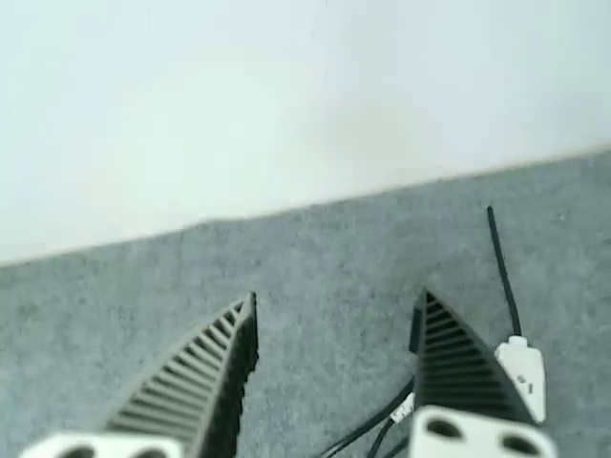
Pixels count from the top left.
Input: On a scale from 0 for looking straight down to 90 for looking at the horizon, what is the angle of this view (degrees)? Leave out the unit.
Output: 35
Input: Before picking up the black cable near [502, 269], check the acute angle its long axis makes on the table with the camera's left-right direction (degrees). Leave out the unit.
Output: 87
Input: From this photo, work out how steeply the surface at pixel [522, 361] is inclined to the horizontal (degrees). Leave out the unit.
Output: 3
